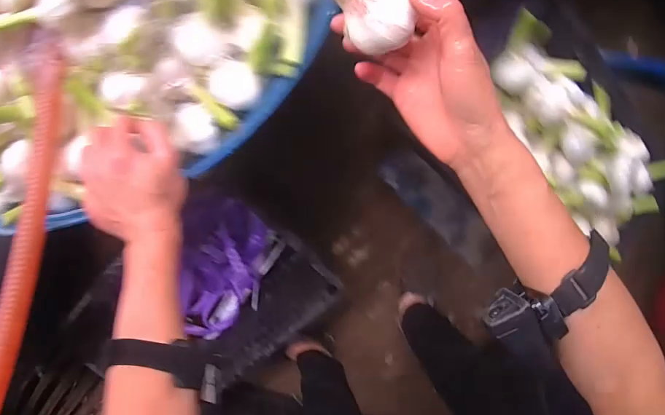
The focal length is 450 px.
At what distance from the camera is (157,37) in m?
0.398

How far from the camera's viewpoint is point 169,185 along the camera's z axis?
0.358 m

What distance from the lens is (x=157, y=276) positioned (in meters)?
0.327

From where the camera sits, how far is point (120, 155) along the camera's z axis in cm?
34.3

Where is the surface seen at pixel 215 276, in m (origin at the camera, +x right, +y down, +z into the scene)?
(-0.228, 0.132, 0.842)

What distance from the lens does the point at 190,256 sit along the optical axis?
0.838 m

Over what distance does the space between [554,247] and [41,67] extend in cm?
48.9

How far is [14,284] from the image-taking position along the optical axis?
1.007 feet

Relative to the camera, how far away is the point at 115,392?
0.816 ft

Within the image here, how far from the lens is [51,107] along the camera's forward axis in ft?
1.239

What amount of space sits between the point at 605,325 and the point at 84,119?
50.0cm

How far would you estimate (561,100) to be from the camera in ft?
1.821

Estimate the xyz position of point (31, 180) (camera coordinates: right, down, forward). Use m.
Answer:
(-0.284, -0.034, 0.355)

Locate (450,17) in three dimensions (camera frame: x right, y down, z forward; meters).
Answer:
(0.072, -0.119, 0.252)
